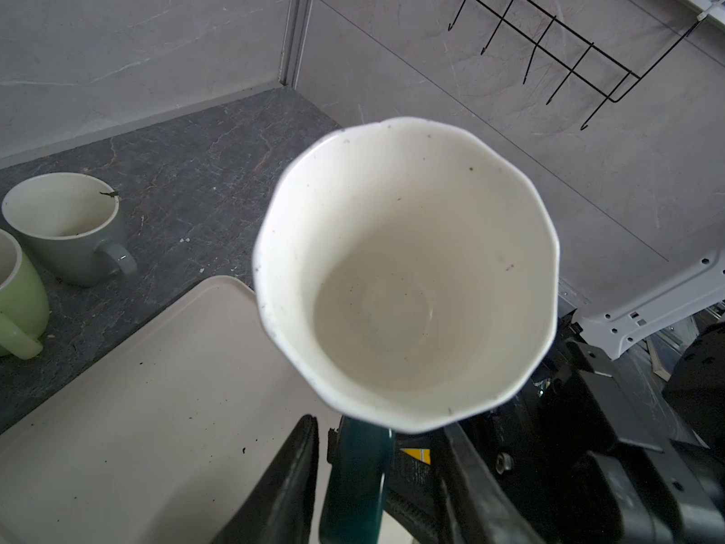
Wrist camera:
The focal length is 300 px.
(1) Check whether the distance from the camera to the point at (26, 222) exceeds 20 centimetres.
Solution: Yes.
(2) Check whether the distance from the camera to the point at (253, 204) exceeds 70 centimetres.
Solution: No.
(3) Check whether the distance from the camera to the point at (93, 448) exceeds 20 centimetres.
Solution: Yes.
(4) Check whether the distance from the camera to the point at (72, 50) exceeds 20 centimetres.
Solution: Yes.
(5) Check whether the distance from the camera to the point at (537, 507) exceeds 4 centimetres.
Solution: Yes.
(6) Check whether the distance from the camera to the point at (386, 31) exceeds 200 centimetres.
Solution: No.
